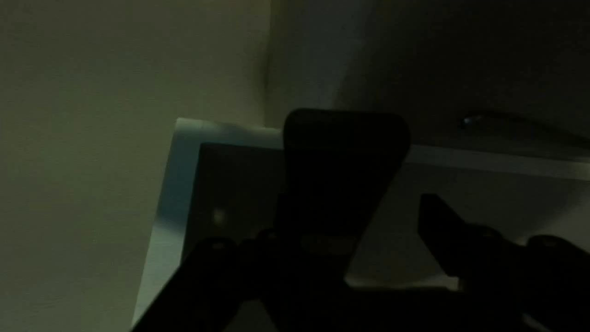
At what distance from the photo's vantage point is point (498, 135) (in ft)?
0.58

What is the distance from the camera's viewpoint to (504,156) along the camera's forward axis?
7.63 inches

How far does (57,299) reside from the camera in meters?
0.44

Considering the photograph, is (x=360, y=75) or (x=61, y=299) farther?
(x=61, y=299)

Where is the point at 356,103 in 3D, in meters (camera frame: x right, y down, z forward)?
(0.028, -0.030, 0.157)

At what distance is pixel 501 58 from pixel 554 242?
71 millimetres

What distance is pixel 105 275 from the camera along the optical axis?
460 mm

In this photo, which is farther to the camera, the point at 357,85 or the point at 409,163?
the point at 409,163

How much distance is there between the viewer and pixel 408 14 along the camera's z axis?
0.387ft

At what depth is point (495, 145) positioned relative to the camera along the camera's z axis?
0.19 meters

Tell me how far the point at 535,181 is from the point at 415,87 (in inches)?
4.56

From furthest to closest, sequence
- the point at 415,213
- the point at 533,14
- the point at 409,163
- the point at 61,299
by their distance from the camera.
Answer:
1. the point at 61,299
2. the point at 415,213
3. the point at 409,163
4. the point at 533,14

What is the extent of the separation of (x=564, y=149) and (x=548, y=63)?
0.08 m

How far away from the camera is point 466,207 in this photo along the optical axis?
0.23m

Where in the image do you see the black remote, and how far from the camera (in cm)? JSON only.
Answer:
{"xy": [345, 134], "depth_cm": 12.7}

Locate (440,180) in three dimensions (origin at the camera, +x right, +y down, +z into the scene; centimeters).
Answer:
(8.5, 0.8, 20.0)

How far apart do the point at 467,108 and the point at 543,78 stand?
0.101 feet

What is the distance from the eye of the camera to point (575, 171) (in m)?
0.20
